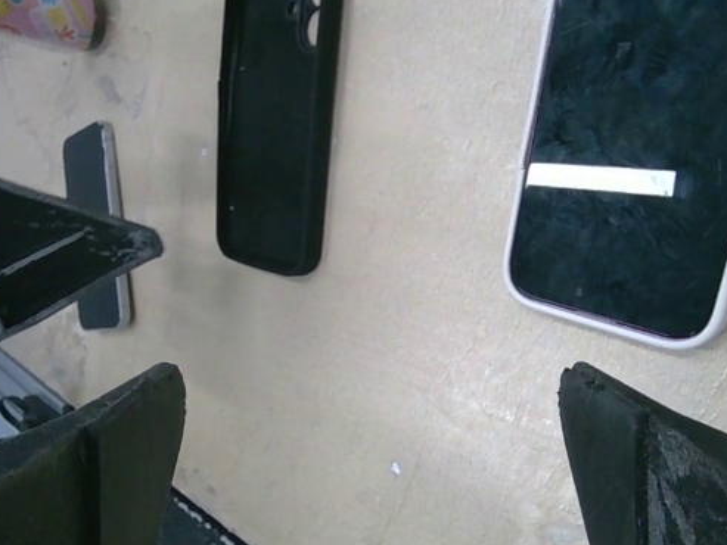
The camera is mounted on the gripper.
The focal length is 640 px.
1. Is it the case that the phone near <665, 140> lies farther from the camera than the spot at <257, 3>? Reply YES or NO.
NO
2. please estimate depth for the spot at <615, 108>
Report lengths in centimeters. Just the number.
19.8
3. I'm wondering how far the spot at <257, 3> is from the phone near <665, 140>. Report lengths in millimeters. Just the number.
223
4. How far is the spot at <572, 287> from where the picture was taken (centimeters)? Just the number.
21.1
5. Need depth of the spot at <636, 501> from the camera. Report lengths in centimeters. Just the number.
10.3
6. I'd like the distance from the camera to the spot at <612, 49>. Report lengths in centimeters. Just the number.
19.8
